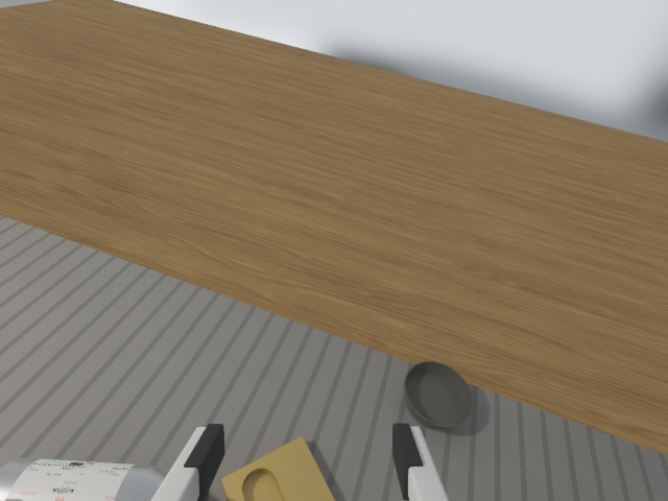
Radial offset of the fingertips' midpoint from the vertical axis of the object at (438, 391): 180 mm
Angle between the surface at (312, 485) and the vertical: 90°
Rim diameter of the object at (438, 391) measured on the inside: 66 mm
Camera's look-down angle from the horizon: 41°
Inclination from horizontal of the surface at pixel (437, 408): 0°
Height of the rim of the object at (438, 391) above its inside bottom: 16 mm
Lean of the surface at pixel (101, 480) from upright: 69°
